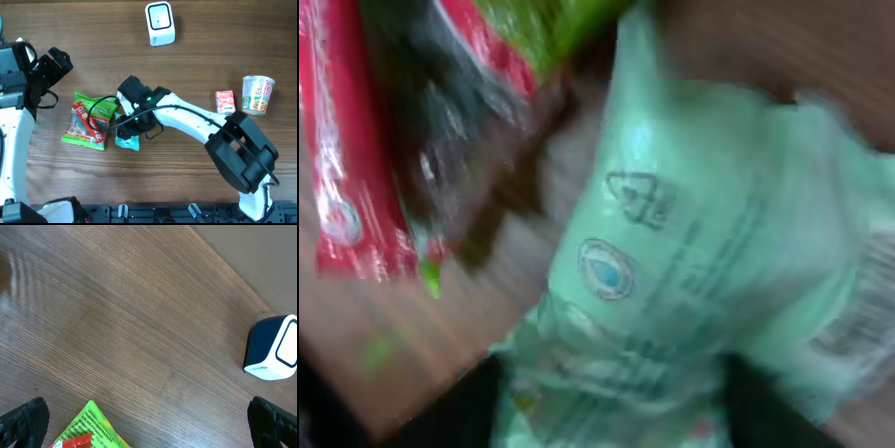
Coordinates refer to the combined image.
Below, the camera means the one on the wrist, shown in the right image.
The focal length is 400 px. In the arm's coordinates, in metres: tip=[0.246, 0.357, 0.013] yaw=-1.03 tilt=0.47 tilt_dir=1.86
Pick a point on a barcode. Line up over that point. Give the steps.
Barcode: pixel (875, 302)
Spot straight below the gripper: (612, 370)
Error right in the image ≈ 0.049 m
Error up in the image ≈ 0.024 m
Image right, in the arm's axes = (cos(yaw), sin(yaw)) = (cos(-1.03), sin(-1.03)) = (0.515, -0.857)
Image up, in the arm's axes = (-sin(yaw), cos(yaw)) = (0.857, 0.515)
Move = error right × image right + error up × image up = 0.049 × (0.515, -0.857) + 0.024 × (0.857, 0.515) = (0.046, -0.030) m
Goal = tip + move = (0.246, 0.357) + (0.046, -0.030) = (0.292, 0.327) m
Length of the move = √(0.046² + (-0.030)²) = 0.055 m
Lined up before the move (within 0.02 m)? 0.055 ≥ 0.02, so no
